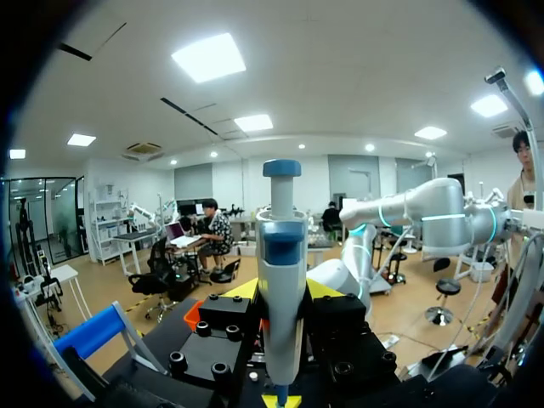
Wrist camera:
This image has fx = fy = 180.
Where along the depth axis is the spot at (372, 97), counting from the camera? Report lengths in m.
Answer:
Approximately 1.92 metres.
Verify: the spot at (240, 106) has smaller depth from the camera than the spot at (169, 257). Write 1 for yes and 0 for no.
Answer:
0
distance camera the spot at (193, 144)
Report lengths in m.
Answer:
Approximately 3.67 metres.
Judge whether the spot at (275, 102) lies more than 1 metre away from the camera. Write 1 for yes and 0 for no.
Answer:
1
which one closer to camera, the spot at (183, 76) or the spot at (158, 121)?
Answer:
The spot at (183, 76).
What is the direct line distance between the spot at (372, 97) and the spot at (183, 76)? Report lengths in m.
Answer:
Approximately 2.43 metres.
